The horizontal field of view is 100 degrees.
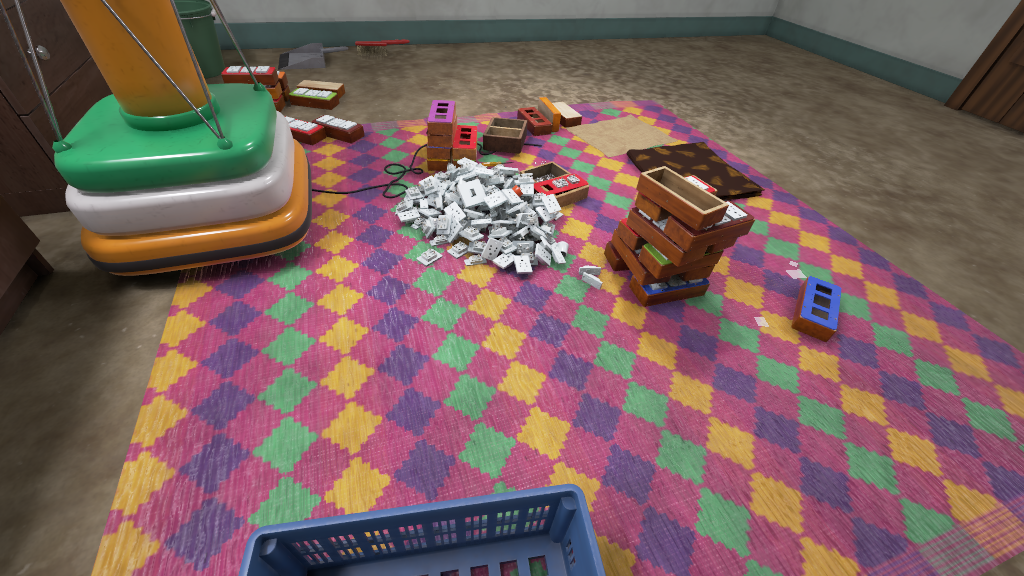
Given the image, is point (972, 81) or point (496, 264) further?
point (972, 81)

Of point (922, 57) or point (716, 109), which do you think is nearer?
point (716, 109)

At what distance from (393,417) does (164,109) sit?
798mm

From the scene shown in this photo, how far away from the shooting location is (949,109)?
2246mm

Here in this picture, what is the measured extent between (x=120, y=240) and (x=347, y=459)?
68.9cm

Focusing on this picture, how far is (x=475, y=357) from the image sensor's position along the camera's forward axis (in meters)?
0.907

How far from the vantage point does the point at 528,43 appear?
2666 mm

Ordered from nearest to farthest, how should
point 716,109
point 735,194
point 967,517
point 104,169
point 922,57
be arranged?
point 967,517, point 104,169, point 735,194, point 716,109, point 922,57

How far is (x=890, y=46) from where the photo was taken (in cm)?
250.6

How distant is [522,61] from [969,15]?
2258 millimetres

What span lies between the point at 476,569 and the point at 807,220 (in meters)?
1.391

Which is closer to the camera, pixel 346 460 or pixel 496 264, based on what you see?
pixel 346 460

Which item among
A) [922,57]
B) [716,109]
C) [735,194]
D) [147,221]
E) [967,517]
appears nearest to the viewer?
[967,517]

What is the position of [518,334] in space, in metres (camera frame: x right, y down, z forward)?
(0.014, 0.103, 0.959)

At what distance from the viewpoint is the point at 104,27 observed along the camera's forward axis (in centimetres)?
78.5

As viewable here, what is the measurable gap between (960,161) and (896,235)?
859 millimetres

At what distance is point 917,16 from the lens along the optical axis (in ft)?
7.760

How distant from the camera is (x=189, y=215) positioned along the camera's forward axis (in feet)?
2.998

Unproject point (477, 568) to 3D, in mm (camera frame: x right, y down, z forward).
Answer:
(-50, 410, 631)

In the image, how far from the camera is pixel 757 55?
2.786m

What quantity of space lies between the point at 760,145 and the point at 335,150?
1.669 m

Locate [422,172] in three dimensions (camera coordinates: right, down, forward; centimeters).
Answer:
(-29.9, -38.5, 143.9)

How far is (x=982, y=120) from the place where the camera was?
7.070 feet
